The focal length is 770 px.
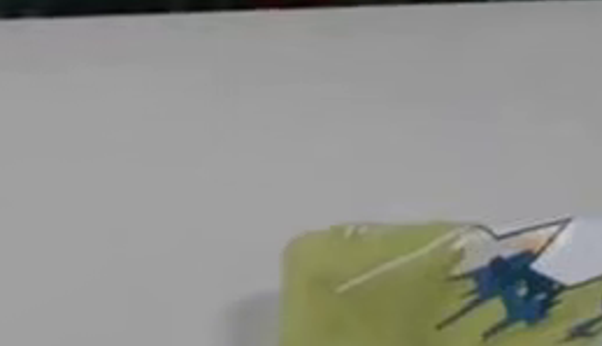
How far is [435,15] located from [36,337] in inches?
15.72

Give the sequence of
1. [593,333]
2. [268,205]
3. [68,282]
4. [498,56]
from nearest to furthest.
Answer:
[593,333] → [68,282] → [268,205] → [498,56]

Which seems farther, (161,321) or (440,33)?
(440,33)

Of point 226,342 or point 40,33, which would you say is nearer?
point 226,342

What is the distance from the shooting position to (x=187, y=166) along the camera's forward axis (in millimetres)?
375

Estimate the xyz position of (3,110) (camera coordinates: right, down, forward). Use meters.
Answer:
(-0.168, -0.035, 0.429)

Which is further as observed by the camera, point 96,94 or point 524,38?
point 524,38

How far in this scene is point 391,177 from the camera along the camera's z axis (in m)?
0.367

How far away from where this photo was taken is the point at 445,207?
0.344 metres

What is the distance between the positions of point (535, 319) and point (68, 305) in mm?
166

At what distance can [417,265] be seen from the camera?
263 mm

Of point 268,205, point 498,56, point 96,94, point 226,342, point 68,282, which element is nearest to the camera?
point 226,342

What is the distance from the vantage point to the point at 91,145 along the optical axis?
39.4 cm

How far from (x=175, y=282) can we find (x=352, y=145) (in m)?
0.137

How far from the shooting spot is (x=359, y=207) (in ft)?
1.122

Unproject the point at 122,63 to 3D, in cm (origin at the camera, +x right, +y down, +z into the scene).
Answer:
(-11.4, -6.9, 48.7)

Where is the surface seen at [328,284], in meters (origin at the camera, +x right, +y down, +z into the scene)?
(0.009, 0.037, 0.255)

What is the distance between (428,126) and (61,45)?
257mm

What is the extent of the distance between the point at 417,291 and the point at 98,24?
14.82 inches

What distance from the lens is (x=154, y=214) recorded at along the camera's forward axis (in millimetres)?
337

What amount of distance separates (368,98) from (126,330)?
22.3 centimetres

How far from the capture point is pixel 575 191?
0.358 m

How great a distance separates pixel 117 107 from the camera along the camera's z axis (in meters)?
0.433
